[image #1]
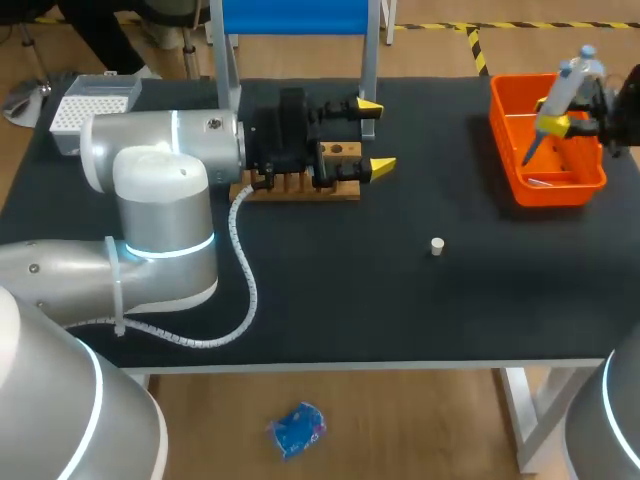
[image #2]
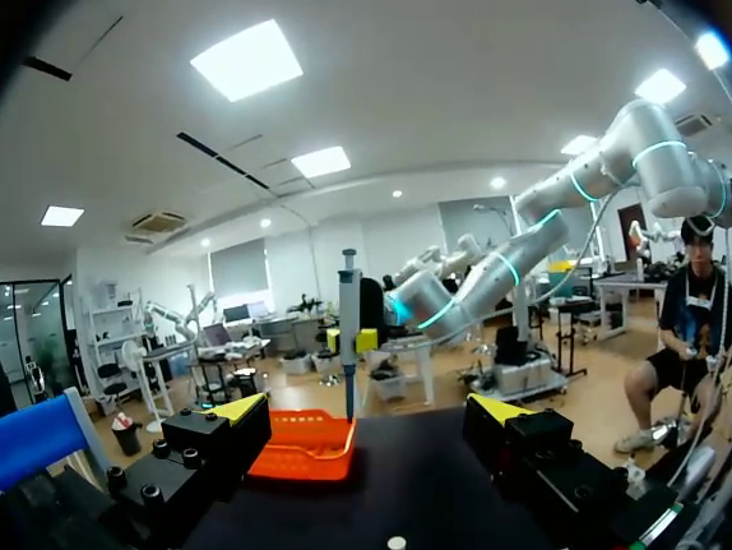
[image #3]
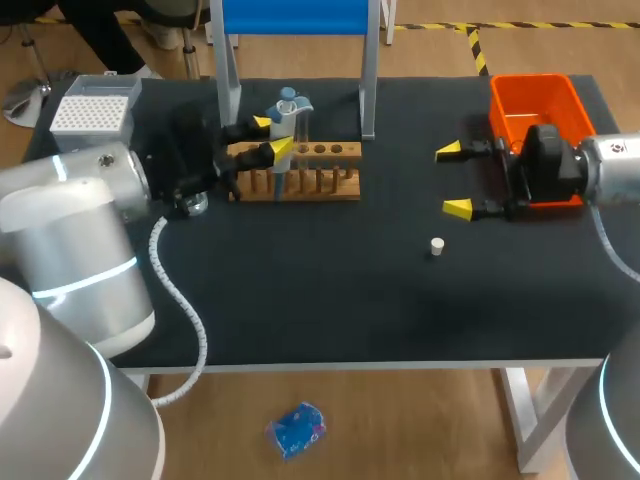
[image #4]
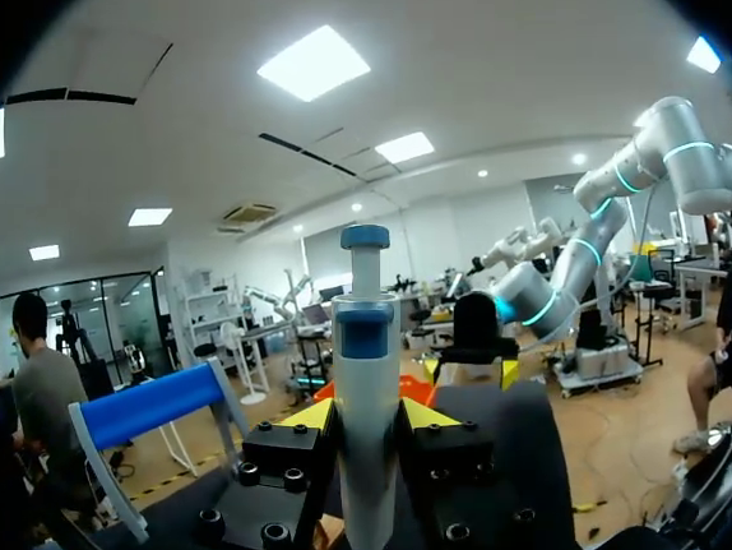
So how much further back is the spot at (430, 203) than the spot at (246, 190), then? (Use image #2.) Approximately 6.3 feet
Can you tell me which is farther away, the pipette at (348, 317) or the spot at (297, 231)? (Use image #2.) The spot at (297, 231)
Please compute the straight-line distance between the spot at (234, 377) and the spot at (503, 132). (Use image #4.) Approximately 17.3 feet
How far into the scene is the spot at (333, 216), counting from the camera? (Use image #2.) Approximately 16.9 feet
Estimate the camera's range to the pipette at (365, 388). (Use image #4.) Approximately 0.3 feet
